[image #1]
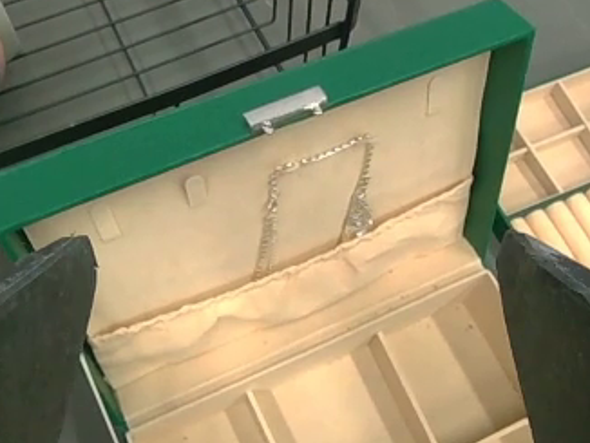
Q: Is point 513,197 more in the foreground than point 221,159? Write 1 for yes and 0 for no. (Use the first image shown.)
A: 0
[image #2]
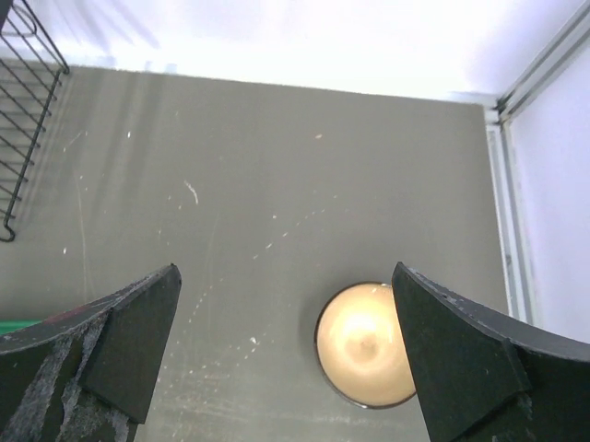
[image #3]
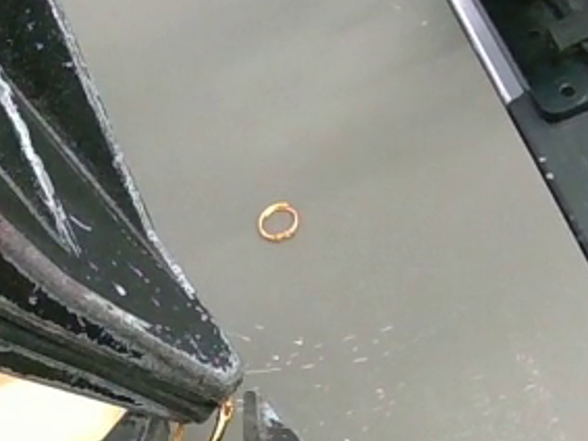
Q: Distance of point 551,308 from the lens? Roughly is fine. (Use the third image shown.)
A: 39 cm.
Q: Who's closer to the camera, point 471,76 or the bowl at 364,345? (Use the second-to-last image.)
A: The bowl at 364,345.
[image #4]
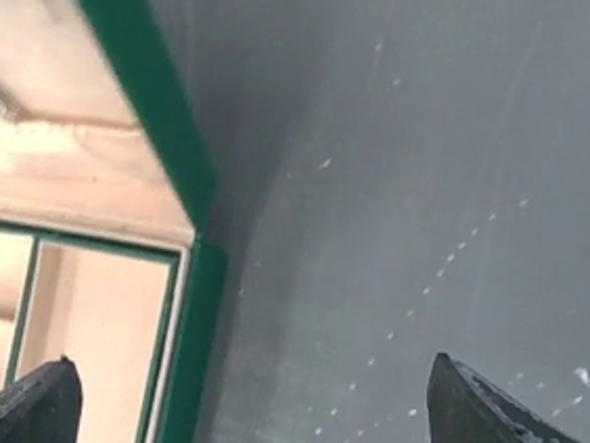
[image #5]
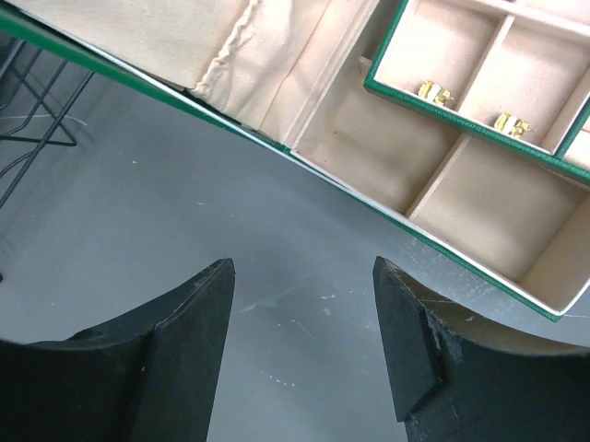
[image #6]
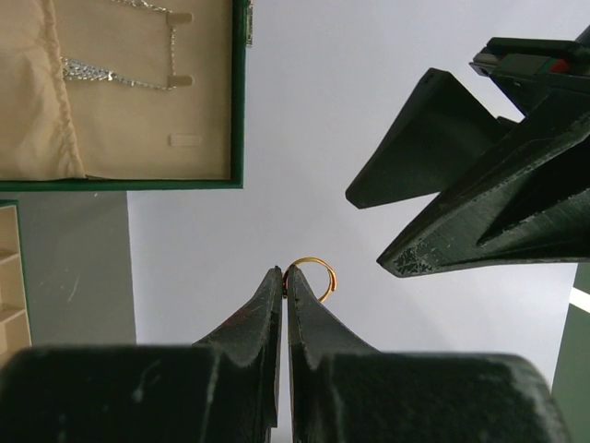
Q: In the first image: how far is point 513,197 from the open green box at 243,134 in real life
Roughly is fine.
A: 29 cm.
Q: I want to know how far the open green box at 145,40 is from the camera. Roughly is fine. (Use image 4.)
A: 26 cm.
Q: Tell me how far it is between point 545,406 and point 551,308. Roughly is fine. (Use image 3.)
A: 5 cm.
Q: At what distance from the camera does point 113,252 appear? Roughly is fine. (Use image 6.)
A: 58 cm.
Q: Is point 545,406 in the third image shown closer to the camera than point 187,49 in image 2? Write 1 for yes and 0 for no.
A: 1
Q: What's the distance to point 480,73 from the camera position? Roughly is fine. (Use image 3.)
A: 46 cm.
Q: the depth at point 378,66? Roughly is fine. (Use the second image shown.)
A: 57 cm.
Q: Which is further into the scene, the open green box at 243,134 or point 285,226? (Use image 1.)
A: Point 285,226.
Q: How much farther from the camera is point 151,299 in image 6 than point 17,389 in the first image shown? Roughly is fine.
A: 59 cm.
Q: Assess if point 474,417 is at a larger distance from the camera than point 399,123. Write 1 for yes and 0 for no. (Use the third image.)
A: 0
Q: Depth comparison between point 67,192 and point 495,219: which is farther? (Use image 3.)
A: Point 495,219.
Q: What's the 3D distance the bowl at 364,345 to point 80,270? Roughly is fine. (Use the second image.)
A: 37 cm.
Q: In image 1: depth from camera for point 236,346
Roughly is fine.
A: 40 cm.
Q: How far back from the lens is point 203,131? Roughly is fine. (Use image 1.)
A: 27 cm.
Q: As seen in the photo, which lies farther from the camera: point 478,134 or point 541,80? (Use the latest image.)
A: Point 478,134.
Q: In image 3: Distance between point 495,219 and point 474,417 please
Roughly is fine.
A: 10 cm.
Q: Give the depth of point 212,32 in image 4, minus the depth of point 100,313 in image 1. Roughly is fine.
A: 10 cm.
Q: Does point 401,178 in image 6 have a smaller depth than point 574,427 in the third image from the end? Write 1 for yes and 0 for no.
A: 1
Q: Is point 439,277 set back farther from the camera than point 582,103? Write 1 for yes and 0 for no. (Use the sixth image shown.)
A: 1
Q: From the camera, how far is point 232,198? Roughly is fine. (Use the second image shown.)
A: 51 cm.
